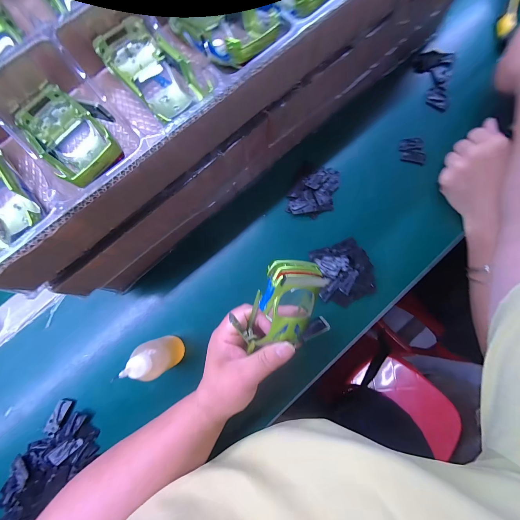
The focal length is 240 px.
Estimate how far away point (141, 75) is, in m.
0.216
